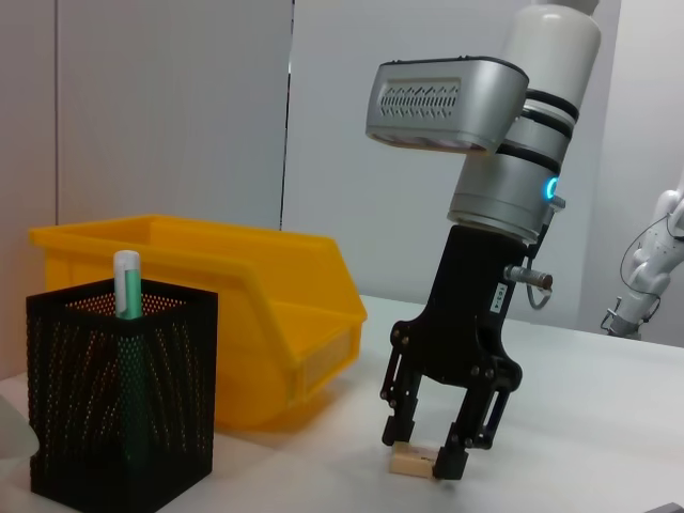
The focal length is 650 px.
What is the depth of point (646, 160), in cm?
212.7
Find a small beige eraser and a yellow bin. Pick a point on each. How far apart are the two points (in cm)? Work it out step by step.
Small beige eraser: pixel (410, 463), depth ≈ 40.1 cm
Yellow bin: pixel (257, 311), depth ≈ 41.7 cm
Difference in the image plane ≈ 13.3 cm
Depth difference = 41.7 - 40.1 = 1.6 cm
Straight-line distance = √(difference in the image plane² + depth difference²) = √(13.3² + 1.6²) = 13.4 cm
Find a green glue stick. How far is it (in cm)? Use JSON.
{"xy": [127, 295], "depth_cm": 38.3}
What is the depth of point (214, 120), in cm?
72.7
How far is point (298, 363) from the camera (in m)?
0.416
